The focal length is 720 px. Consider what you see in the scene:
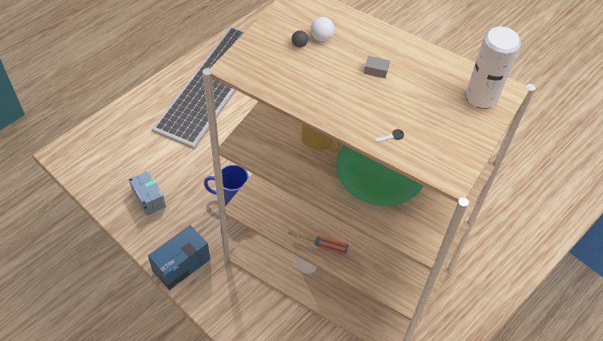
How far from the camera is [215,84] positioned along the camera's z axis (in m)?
1.995

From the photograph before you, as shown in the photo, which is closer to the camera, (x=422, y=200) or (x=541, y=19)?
(x=422, y=200)

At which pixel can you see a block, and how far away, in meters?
[376,67], 1.160 meters

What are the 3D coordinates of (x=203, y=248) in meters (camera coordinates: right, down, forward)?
(-0.222, 0.177, 1.639)

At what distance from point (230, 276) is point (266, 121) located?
46.1cm

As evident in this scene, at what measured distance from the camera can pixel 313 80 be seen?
1163mm

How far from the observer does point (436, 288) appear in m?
1.673

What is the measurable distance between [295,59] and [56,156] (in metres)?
0.925

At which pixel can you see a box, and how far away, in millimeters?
(147, 192), 1741 millimeters

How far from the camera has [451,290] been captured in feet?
5.515

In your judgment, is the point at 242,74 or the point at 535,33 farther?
the point at 535,33

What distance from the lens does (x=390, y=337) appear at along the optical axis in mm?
1600

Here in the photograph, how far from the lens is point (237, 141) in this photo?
135.7cm

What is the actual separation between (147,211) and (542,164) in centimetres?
102.6

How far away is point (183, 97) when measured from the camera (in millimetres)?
1964

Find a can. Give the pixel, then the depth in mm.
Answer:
(492, 67), 1060 mm

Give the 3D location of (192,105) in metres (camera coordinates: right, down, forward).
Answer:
(-0.295, -0.176, 1.949)

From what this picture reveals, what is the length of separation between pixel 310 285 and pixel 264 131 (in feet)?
1.501

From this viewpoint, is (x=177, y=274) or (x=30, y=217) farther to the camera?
(x=30, y=217)

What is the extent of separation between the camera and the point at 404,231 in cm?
125.7

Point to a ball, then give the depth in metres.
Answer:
[299, 38], 1.182 metres
